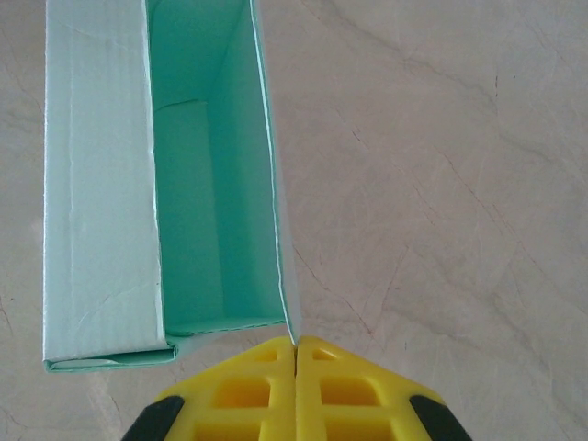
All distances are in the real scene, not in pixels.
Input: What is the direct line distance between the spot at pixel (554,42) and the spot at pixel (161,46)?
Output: 28.4 centimetres
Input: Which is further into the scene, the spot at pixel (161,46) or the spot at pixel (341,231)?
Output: The spot at pixel (341,231)
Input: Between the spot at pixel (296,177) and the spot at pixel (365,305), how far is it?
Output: 9.1 centimetres
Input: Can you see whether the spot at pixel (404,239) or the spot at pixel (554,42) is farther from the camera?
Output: The spot at pixel (554,42)
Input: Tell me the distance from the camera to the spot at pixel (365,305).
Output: 21.9 centimetres
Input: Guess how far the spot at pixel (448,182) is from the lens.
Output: 24.0 centimetres
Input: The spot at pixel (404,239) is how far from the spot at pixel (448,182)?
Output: 5.1 centimetres
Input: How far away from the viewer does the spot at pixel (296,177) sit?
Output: 23.4 centimetres
